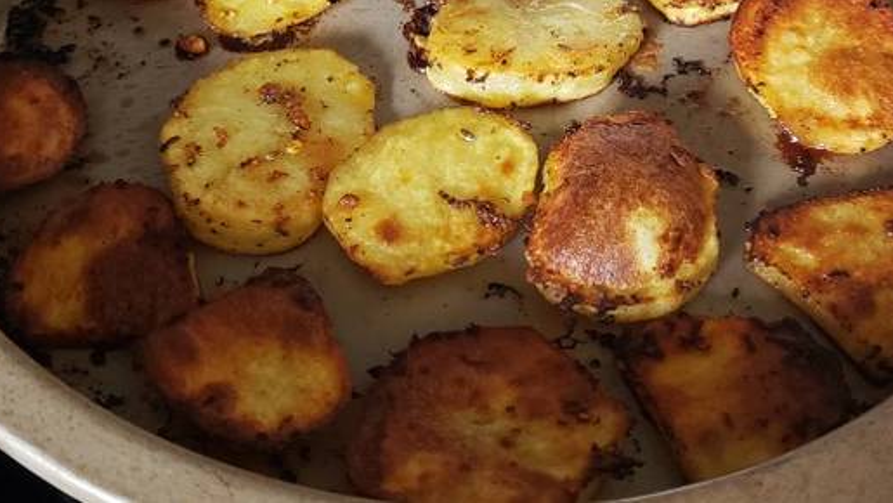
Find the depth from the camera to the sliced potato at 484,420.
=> 0.353 m
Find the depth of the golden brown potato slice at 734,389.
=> 0.361 m
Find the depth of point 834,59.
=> 0.422 m
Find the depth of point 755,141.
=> 0.416 m
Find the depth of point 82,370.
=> 0.371 m
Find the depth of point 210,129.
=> 0.405 m
